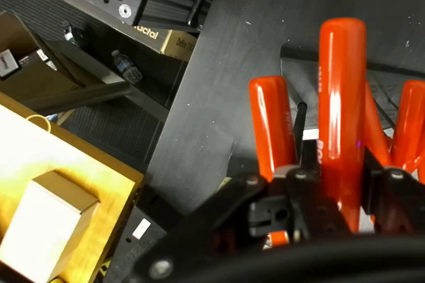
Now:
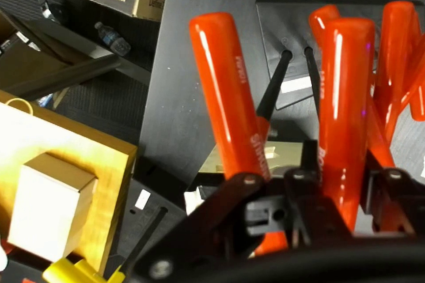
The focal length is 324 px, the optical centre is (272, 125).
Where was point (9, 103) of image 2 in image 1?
[29, 118]
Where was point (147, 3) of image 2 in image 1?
[175, 42]
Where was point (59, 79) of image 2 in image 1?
[70, 99]
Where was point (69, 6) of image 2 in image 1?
[91, 32]
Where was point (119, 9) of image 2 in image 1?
[148, 45]
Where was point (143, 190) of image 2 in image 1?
[144, 219]
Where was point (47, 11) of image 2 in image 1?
[69, 34]
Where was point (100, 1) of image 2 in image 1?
[132, 36]
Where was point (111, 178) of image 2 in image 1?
[113, 203]
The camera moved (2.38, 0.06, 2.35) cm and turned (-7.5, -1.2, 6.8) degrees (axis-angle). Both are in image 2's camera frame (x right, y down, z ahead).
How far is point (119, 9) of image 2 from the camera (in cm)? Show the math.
Match in image 1: (148, 45)
Lens distortion: small
Corrected for the turn = (148, 45) rotated by (7.5, 1.2, -6.8) degrees = (140, 15)
Shift in x = 140 - 119 = 21 px
Pixels from centre = 140 - 272 = -132 px
Depth = (focal length * move right - pixels from centre * move ahead) / shift = (324 * 2.38 - (-132) * 2.35) / 21 = (771.12 - (-310.2)) / 21 = 1081.32 / 21 = 51.5 cm
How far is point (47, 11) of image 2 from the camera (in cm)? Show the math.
Match in image 1: (69, 34)
Lens distortion: small
Corrected for the turn = (69, 34) rotated by (7.5, 1.2, -6.8) degrees = (58, 13)
Shift in x = 58 - 47 = 11 px
Pixels from centre = 58 - 272 = -214 px
Depth = (focal length * move right - pixels from centre * move ahead) / shift = (324 * 2.38 - (-214) * 2.35) / 11 = (771.12 - (-502.9)) / 11 = 1274.02 / 11 = 115.8 cm
